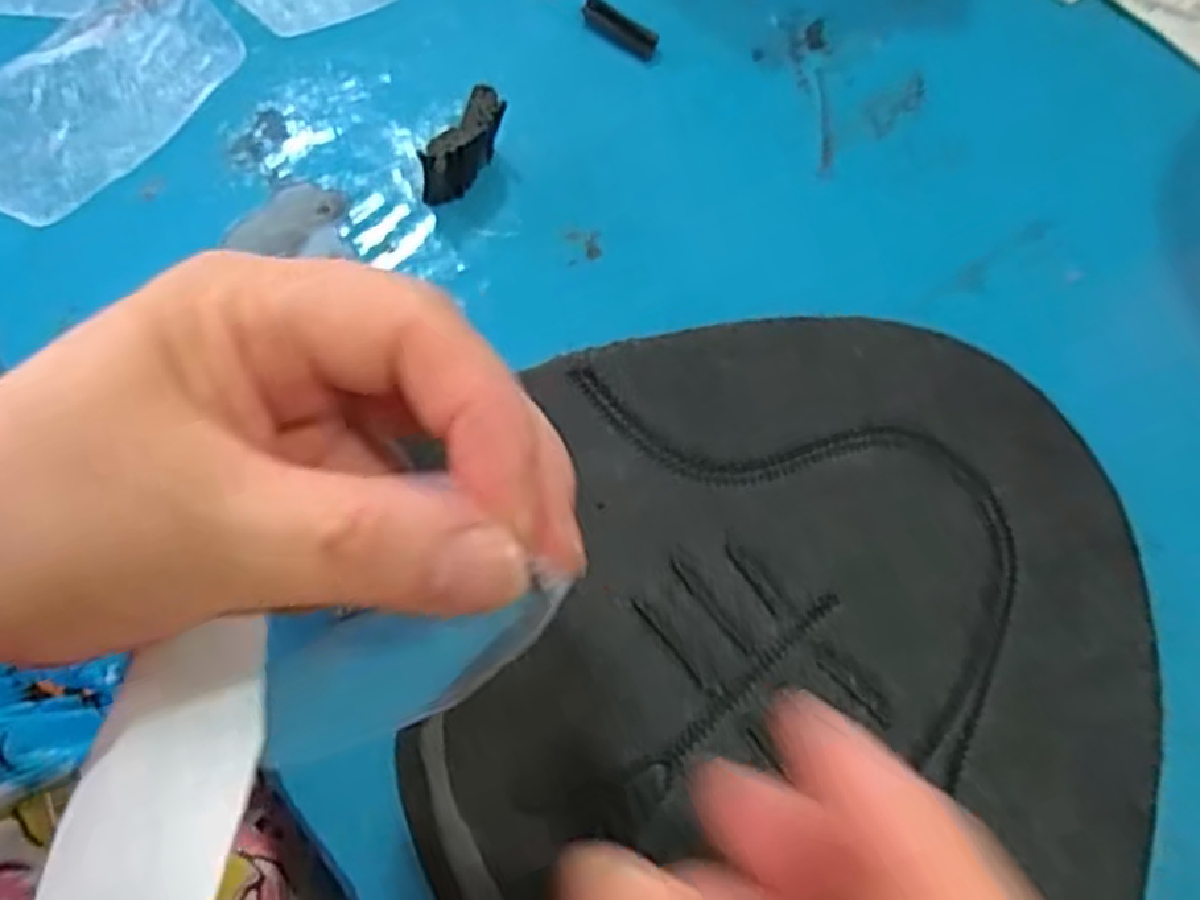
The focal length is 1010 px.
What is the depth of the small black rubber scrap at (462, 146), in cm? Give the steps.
Edges: (504, 100), (422, 198)
Physical size ≈ 3.6 cm
Apparent size = sqrt((504 - 422)^2 + (198 - 100)^2) = 128 px
Depth = focal length * physical size / apparent size = 1010 * 3.6 / 128 = 28.4 cm
